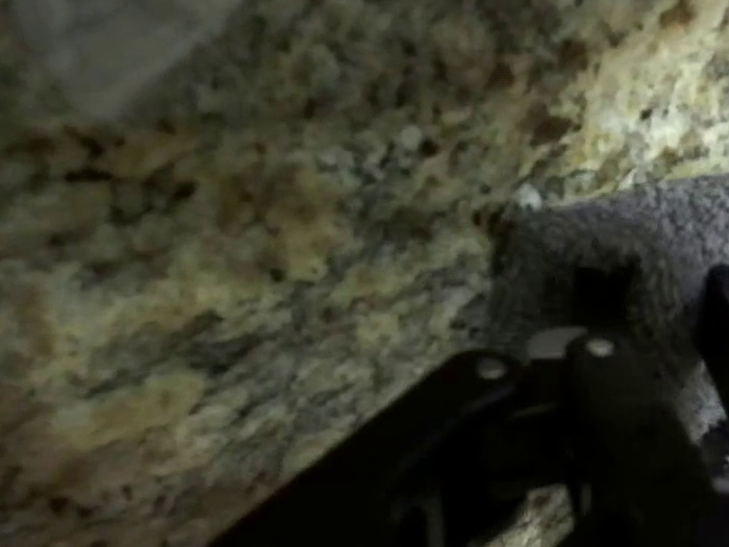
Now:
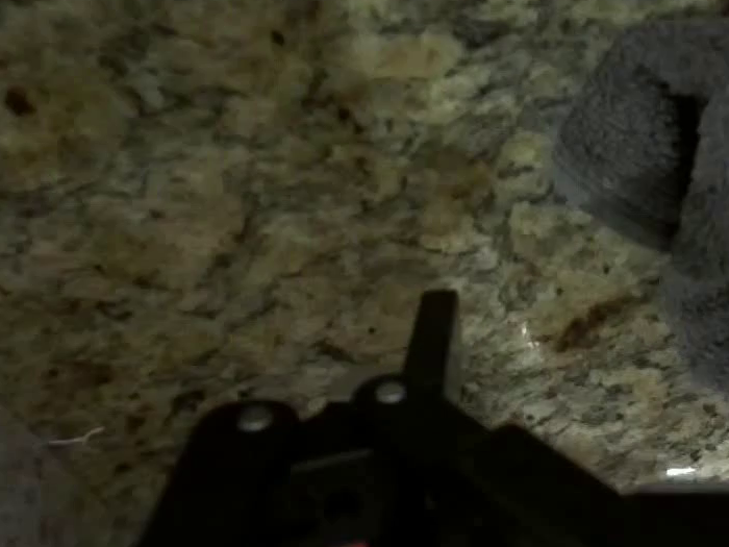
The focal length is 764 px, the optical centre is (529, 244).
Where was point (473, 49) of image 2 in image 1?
[219, 374]
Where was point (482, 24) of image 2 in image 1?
[225, 344]
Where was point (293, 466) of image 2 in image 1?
on the gripper
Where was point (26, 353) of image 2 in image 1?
out of view
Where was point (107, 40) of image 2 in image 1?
out of view
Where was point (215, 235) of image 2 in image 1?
out of view
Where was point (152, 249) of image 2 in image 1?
out of view
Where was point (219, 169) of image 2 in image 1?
out of view
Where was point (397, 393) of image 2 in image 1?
on the gripper
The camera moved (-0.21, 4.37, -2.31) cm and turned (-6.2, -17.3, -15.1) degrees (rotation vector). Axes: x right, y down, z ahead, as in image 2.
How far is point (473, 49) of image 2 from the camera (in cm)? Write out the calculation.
Same point in image 1: (219, 374)
Lens distortion: small
Corrected for the turn = (219, 374) rotated by (6.2, 17.3, 15.1) degrees = (454, 235)
Disparity in y = 235 - 49 = 186 px
Pixels from centre = 235 - 244 = -9 px
Depth = (focal length * move down - pixels from centre * move ahead) / disparity = (764 * 4.37 - (-9) * (-2.31)) / 186 = (3338.68 - 20.79) / 186 = 3317.89 / 186 = 17.8 cm
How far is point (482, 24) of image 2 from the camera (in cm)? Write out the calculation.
Same point in image 1: (225, 344)
Lens distortion: small
Corrected for the turn = (225, 344) rotated by (6.2, 17.3, 15.1) degrees = (465, 210)
Disparity in y = 210 - 24 = 186 px
Pixels from centre = 210 - 244 = -34 px
Depth = (focal length * move down - pixels from centre * move ahead) / disparity = (764 * 4.37 - (-34) * (-2.31)) / 186 = (3338.68 - 78.54) / 186 = 3260.14 / 186 = 17.5 cm
